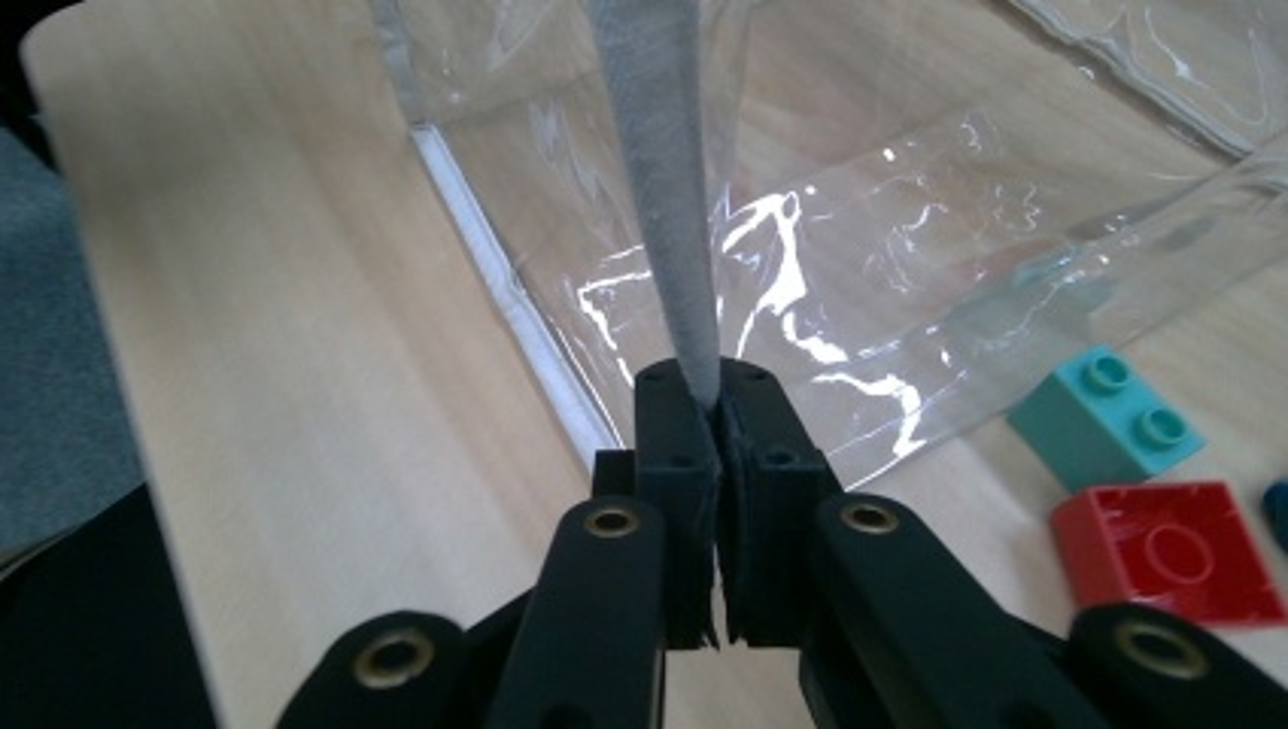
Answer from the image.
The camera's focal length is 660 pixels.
Wider than 0.5 inches? I mean the teal brick at [1107, 414].
A) No
B) Yes
Answer:
B
Could you tell me how far apart the red brick at [1164, 551] and the teal brick at [1107, 414] really are?
A) 2.5 inches
B) 1.4 inches
Answer:
B
I want to know how far the red brick at [1164, 551] is from the camera.
A) 10.7 inches
B) 6.3 inches
Answer:
B
